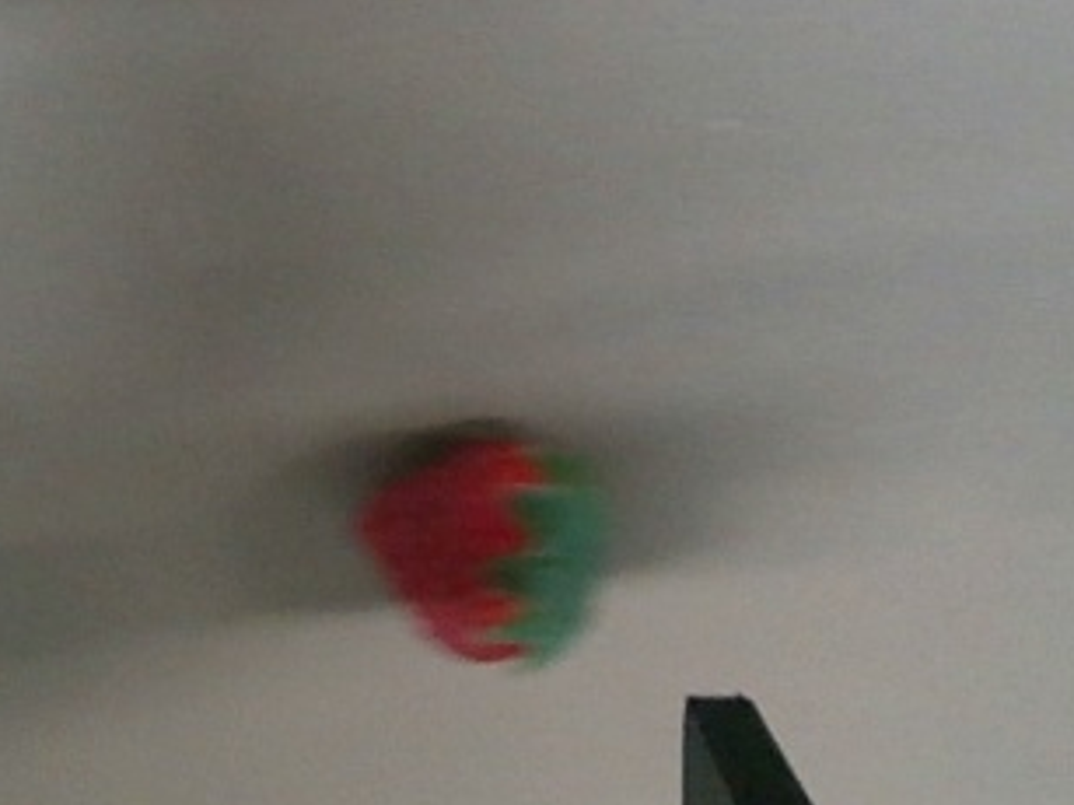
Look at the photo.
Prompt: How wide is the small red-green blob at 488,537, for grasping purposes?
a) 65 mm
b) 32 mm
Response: b

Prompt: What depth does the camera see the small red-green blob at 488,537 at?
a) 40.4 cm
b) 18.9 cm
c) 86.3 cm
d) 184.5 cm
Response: b

